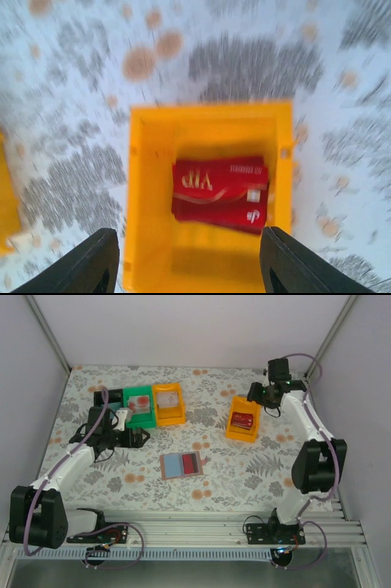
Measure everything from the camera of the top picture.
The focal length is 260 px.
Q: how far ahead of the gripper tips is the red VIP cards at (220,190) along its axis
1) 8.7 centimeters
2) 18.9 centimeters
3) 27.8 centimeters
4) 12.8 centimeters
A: 4
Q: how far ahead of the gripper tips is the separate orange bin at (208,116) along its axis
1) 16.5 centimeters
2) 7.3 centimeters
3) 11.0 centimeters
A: 3
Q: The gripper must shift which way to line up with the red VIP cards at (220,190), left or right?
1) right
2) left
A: 1
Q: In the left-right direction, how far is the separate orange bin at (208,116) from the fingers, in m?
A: 0.010 meters to the right
